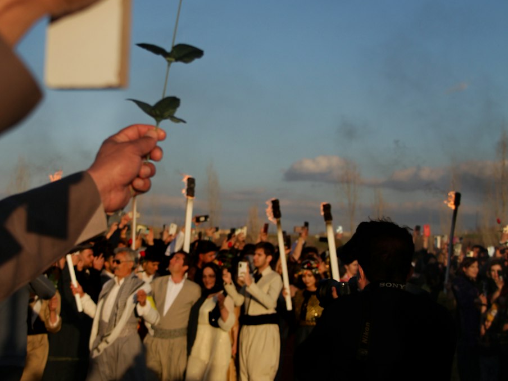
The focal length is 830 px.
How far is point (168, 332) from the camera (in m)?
10.125
